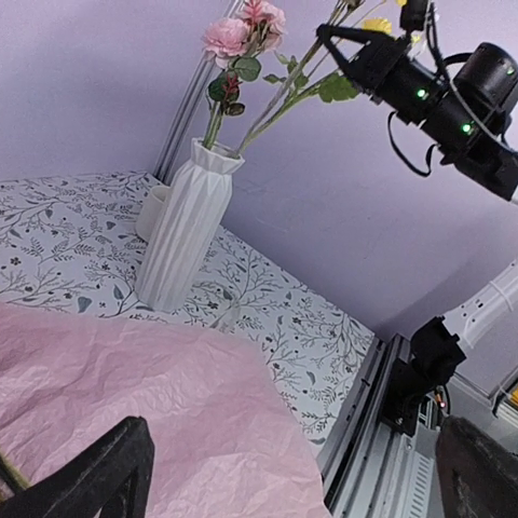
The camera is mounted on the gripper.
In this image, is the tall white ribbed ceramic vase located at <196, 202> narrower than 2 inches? no
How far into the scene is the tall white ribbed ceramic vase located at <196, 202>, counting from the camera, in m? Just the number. 0.432
